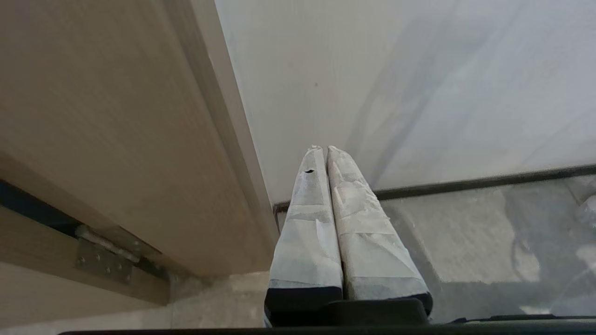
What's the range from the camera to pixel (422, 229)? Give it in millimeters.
Roughly 781 mm

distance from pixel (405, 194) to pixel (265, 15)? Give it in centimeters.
Roughly 62.6 cm

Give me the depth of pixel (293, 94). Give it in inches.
Roughly 18.2 in

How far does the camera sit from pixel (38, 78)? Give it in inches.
Roughly 8.1 in

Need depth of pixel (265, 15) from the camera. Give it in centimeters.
Roughly 34.9 cm

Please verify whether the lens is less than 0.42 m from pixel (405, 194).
Nope

